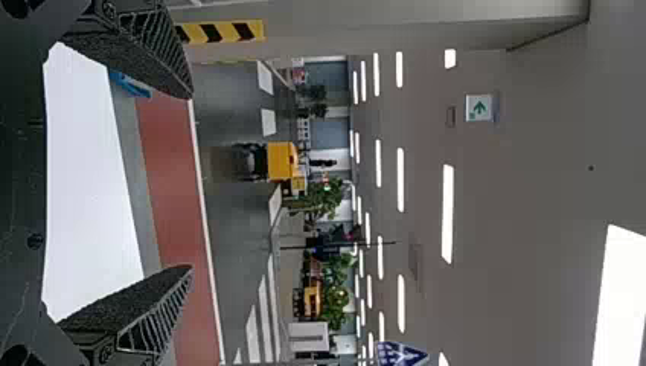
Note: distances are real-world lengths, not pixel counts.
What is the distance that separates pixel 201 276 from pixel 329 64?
9809mm

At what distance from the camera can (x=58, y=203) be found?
0.36 meters

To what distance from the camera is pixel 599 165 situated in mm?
1876

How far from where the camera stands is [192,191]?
2873mm

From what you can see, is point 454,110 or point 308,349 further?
point 308,349

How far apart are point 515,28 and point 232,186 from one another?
10.762ft

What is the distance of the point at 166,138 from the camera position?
95.98 inches

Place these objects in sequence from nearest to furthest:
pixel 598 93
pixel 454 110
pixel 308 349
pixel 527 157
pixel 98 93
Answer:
pixel 98 93 → pixel 598 93 → pixel 527 157 → pixel 454 110 → pixel 308 349

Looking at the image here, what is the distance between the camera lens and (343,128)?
38.551 feet

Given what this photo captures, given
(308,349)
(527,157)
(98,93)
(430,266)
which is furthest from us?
(308,349)

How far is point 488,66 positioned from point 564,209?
1527 mm

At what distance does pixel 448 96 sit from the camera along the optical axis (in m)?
4.02

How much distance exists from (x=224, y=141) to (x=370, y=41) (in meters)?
2.30

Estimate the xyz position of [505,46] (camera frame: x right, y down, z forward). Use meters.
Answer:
(1.421, -1.056, 2.557)

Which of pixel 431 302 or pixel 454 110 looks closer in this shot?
pixel 454 110

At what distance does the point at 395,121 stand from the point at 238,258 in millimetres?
4309

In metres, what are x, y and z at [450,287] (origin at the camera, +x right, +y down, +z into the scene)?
(1.656, 1.381, 4.288)

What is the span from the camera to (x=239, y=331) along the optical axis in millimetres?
3937

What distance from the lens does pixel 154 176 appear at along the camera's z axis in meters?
2.24

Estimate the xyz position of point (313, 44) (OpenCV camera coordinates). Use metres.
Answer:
(-0.070, -0.943, 2.272)

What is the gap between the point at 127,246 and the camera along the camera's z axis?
0.47 meters

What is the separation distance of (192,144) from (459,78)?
2.92 m

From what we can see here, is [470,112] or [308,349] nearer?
[470,112]
